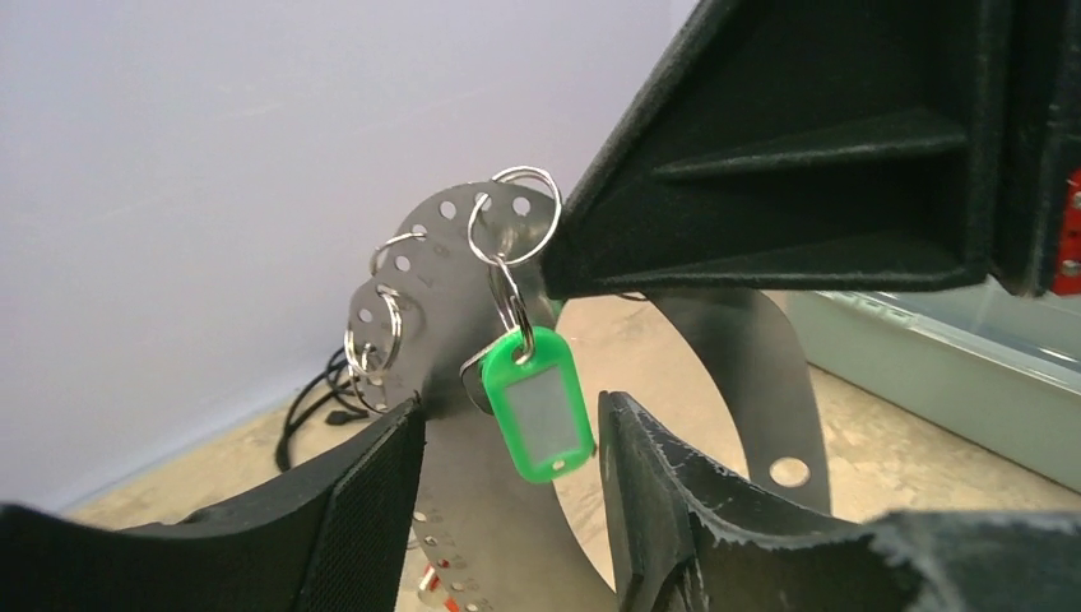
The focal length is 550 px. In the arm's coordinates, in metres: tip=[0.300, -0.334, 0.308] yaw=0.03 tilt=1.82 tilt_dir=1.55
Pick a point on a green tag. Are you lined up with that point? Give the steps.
Green tag: at (541, 411)
Going straight down, the gripper lands at: (519, 400)
Gap right in the picture ≈ 0.007 m
Gap up in the picture ≈ -0.019 m
Picture right, in the arm's axes = (cos(yaw), sin(yaw)) = (cos(0.03), sin(0.03)) = (1.000, 0.030)
Picture up, in the arm's axes = (-sin(yaw), cos(yaw)) = (-0.030, 1.000)
Move = gap right × picture right + gap up × picture up = 0.007 × (1.000, 0.030) + (-0.019) × (-0.030, 1.000) = (0.008, -0.019) m
New position = tip + move = (0.300, -0.334) + (0.008, -0.019) = (0.308, -0.353) m
Length of the move = √(0.008² + (-0.019)²) = 0.021 m
Lined up (within 0.02 m)? 0.021 ≥ 0.02, so no
